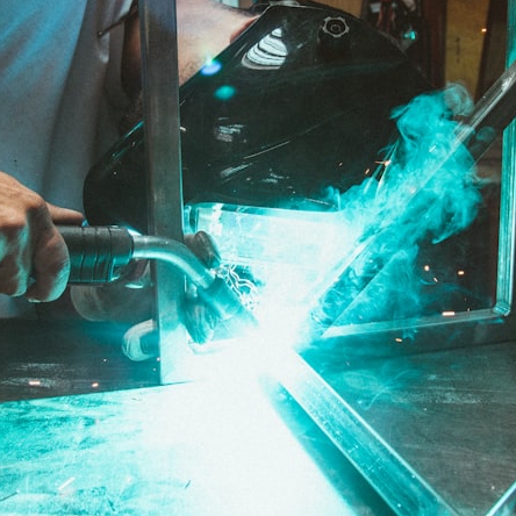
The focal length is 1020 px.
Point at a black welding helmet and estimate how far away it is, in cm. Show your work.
Location: (272, 117)
Endpoints: (84, 210), (405, 55)
Span in the image = √((405 − 84)² + (210 − 55)²) = 356 px
Physical span ≈ 30.7 cm
Depth = focal length × physical span ÷ span in the image = 1020 × 30.7 ÷ 356 = 88.0 cm
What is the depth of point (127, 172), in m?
0.887
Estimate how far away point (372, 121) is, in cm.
88.9
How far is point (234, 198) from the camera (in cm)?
87.5
